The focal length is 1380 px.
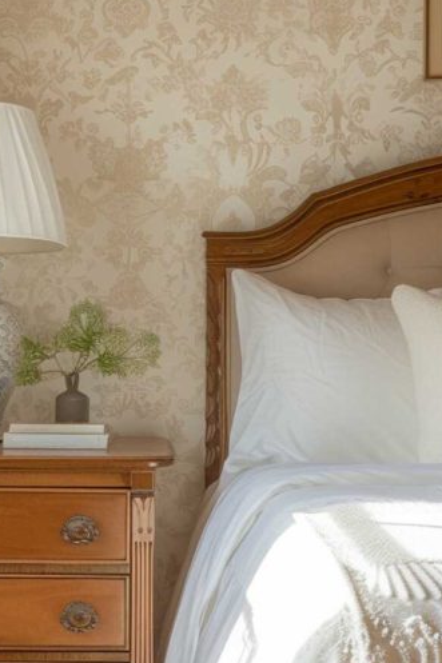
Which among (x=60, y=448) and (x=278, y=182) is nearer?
(x=60, y=448)

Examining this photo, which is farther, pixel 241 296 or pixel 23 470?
pixel 241 296

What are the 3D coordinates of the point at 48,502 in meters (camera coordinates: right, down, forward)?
(-0.33, 0.33, 2.62)

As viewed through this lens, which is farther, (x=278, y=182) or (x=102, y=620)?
(x=278, y=182)

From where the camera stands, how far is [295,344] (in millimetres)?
3027

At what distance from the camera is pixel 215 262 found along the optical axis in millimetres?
3222

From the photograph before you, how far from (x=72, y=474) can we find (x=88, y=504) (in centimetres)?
7

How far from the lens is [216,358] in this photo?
321cm

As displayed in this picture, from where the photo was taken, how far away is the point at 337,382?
298cm

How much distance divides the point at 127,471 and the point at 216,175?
94 cm

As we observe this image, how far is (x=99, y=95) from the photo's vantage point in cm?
327

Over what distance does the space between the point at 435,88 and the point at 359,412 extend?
87 cm

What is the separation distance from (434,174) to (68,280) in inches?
35.0

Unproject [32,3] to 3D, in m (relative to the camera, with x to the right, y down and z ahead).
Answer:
(-0.44, -0.77, 3.27)

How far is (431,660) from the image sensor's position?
1559 millimetres

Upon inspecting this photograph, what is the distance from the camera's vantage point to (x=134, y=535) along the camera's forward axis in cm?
261

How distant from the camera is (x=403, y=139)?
3.34 metres

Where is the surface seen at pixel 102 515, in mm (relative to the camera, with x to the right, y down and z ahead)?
(-227, 353, 2620)

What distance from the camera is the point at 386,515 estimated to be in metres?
2.04

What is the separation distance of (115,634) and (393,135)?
1.42m

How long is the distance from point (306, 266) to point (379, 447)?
510mm
